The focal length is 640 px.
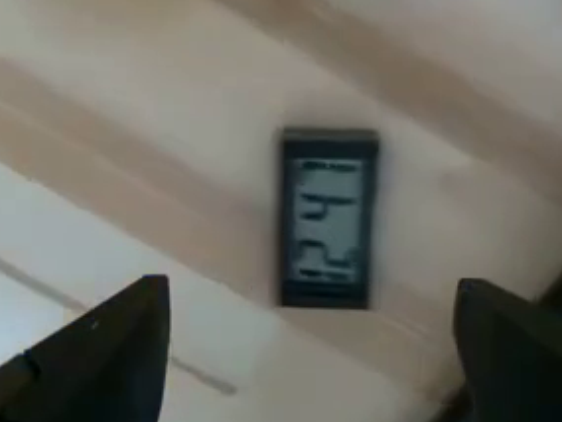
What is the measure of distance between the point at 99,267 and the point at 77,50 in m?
0.083

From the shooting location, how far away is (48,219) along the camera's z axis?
0.240 metres

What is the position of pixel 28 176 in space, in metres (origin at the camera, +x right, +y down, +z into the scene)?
(-0.094, -0.013, 0.233)

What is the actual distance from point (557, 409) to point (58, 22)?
0.629 ft

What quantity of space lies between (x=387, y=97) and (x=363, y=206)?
0.037m

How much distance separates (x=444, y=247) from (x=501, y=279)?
0.025 meters

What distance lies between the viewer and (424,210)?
0.752 feet

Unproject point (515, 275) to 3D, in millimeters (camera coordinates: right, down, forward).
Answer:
(85, 23, 237)

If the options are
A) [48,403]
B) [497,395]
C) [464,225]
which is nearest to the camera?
[48,403]

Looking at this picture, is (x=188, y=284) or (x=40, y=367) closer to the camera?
(x=40, y=367)

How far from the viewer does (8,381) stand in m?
0.068

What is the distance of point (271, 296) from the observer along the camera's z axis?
24.6 cm

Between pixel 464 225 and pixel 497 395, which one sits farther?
pixel 464 225

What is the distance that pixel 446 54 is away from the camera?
0.209 m

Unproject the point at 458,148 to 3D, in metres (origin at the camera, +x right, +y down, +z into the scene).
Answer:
(0.060, -0.021, 0.220)

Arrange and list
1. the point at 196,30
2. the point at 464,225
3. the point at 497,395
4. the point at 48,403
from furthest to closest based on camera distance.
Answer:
1. the point at 464,225
2. the point at 196,30
3. the point at 497,395
4. the point at 48,403

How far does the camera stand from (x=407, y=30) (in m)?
0.206

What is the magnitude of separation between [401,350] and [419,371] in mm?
12

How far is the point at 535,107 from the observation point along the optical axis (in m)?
0.214

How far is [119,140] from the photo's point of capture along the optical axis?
0.741ft

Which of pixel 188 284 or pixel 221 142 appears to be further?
pixel 188 284

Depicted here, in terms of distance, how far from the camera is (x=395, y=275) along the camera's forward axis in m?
0.240

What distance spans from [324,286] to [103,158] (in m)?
0.092
